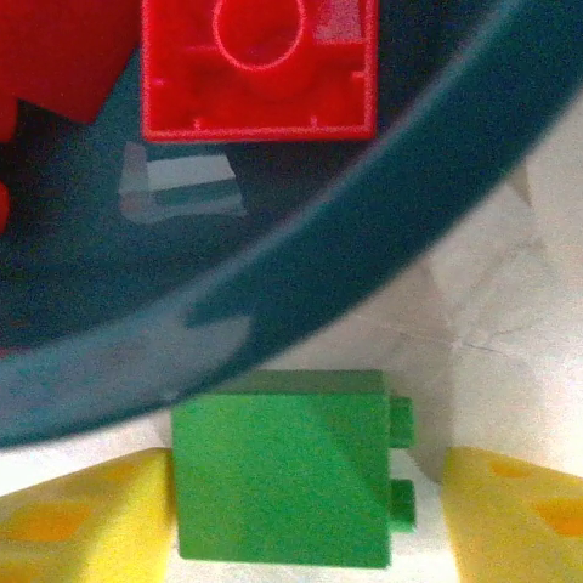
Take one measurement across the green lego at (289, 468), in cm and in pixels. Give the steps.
Actual size ≈ 3.8 cm
Opposite edges: (174, 468), (389, 468)
Apparent size = 389 - 174 = 215 px
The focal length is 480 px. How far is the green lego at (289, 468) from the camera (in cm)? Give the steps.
Depth = focal length · actual size / apparent size = 480 · 3.8 / 215 = 8.5 cm
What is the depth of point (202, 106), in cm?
6.8
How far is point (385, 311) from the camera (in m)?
0.093
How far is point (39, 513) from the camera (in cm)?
7.0
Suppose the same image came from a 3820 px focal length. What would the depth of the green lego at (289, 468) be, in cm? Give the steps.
Depth = focal length · actual size / apparent size = 3820 · 3.8 / 215 = 67.5 cm
